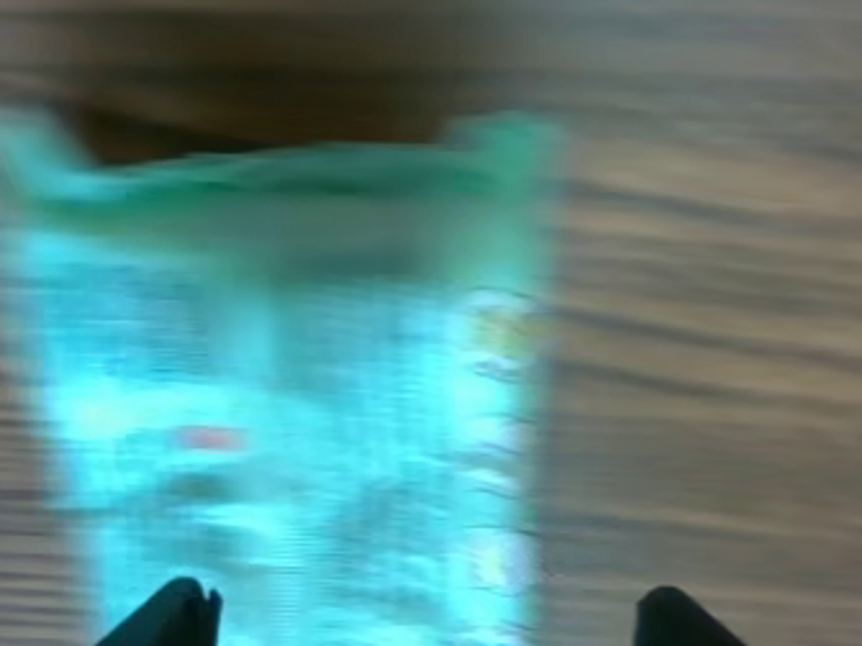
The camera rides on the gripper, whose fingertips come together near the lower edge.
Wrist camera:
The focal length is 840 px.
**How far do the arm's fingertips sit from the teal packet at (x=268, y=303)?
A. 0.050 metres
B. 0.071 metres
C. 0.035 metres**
A. 0.050 metres

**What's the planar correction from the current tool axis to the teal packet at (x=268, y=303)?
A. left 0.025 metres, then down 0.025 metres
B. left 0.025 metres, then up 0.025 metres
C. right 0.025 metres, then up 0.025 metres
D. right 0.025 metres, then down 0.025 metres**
B. left 0.025 metres, then up 0.025 metres

